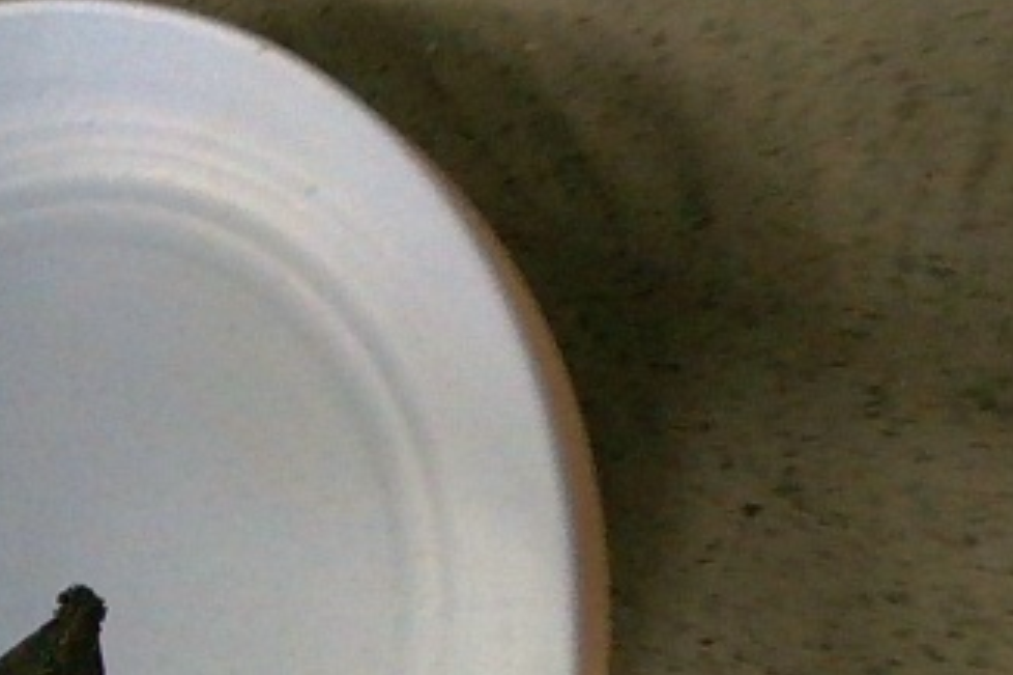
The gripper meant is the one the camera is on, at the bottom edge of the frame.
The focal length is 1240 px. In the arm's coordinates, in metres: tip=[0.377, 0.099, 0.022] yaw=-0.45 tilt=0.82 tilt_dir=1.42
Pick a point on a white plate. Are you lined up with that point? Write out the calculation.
White plate: at (51, 293)
Going straight down, the gripper lands at: (751, 673)
Gap right in the picture ~ -0.133 m
Gap up in the picture ~ 0.071 m
Picture right, in the arm's axes = (cos(yaw), sin(yaw)) = (cos(-0.45), sin(-0.45)) = (0.900, -0.435)
Picture up, in the arm's axes = (-sin(yaw), cos(yaw)) = (0.435, 0.900)
Move = gap right * picture right + gap up * picture up = -0.133 * (0.900, -0.435) + 0.071 * (0.435, 0.900) = (-0.089, 0.122) m
New position = tip + move = (0.377, 0.099) + (-0.089, 0.122) = (0.288, 0.221) m
Length of the move = sqrt((-0.089)**2 + 0.122**2) = 0.151 m
Lined up (within 0.02 m)? 0.151 >= 0.02, so no
